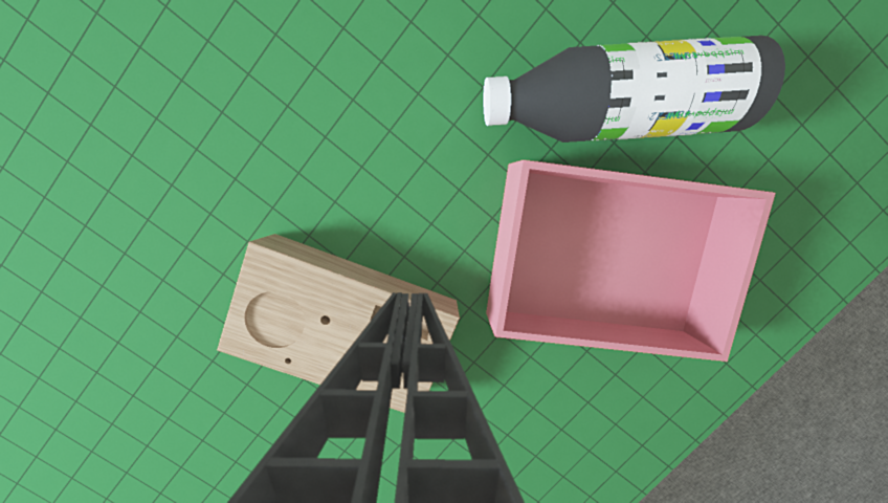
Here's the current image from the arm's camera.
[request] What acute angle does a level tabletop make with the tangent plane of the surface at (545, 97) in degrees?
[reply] 28
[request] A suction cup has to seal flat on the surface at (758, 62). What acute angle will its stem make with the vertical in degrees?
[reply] 14
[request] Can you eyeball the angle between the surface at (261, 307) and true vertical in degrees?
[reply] 90
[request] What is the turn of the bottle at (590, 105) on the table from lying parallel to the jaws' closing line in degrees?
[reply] 5
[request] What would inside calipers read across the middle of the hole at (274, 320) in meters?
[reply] 0.04
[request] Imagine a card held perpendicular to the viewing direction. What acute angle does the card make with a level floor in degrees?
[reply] 11
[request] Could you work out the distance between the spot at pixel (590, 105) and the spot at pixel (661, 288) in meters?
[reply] 0.17
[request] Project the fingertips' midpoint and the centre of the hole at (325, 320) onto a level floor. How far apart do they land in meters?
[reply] 0.09
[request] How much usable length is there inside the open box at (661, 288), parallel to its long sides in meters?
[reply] 0.16
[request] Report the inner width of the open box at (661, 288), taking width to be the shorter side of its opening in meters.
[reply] 0.11
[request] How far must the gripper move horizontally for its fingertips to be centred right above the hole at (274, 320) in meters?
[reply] 0.12
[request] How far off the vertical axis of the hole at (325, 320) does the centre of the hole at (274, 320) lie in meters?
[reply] 0.04
